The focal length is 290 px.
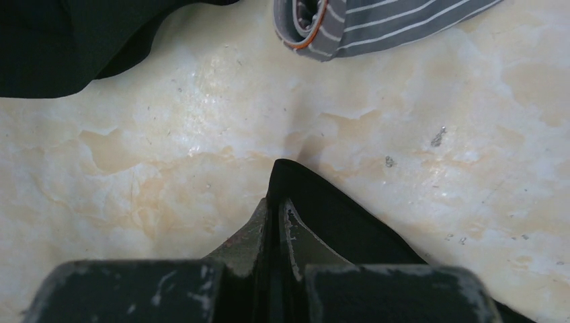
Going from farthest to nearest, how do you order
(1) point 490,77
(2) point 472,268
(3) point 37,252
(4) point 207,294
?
(3) point 37,252
(2) point 472,268
(1) point 490,77
(4) point 207,294

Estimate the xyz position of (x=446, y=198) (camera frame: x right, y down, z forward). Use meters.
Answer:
(0.082, 0.018, 0.148)

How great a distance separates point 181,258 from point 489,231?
0.611ft

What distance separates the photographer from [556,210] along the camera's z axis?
139 mm

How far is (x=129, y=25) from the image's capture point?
0.112m

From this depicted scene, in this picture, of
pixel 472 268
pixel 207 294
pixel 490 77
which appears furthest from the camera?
pixel 472 268

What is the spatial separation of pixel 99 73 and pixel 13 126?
0.102 meters

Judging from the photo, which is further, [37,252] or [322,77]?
[37,252]

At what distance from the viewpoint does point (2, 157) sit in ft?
0.654

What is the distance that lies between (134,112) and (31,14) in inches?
2.48

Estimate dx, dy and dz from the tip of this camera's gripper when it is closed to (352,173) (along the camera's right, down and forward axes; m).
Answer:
(0.040, -0.015, 0.005)

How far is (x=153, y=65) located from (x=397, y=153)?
0.453 ft

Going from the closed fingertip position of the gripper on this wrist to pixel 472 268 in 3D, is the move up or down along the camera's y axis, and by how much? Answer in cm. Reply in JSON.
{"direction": "down", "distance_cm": 3.7}

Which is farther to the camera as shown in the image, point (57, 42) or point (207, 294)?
point (57, 42)

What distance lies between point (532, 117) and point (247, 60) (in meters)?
0.136

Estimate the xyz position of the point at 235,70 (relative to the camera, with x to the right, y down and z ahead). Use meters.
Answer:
(-0.026, -0.048, 0.150)

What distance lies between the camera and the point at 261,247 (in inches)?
3.36

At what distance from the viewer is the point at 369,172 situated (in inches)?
5.97

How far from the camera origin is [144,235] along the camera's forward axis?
0.194 meters

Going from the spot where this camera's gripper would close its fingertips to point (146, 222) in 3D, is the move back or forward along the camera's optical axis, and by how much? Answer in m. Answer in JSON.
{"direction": "forward", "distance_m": 0.042}

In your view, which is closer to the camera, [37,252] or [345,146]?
[345,146]

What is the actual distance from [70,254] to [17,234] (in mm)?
47

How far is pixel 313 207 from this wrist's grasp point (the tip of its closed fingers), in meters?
0.024

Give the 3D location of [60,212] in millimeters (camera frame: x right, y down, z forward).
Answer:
(-160, 35, 204)

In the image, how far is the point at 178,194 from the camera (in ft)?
0.588

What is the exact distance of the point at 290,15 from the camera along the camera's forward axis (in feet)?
0.339

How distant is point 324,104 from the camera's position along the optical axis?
0.480ft
